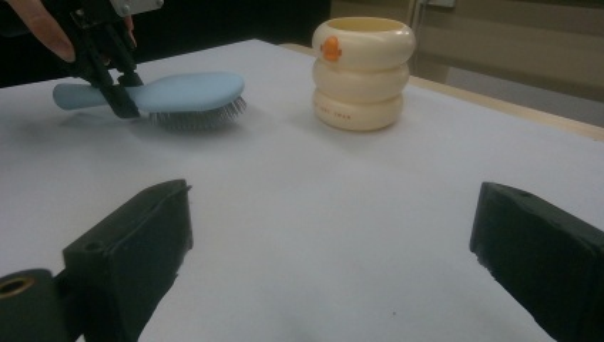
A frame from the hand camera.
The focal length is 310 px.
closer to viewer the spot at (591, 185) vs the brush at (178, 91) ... spot at (591, 185)
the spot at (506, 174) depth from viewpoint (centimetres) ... 26.8
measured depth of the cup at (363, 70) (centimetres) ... 29.0
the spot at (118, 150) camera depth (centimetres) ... 29.9
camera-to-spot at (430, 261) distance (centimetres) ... 19.5
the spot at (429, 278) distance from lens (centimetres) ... 18.5
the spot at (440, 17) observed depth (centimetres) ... 154.9
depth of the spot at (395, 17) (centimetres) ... 168.8
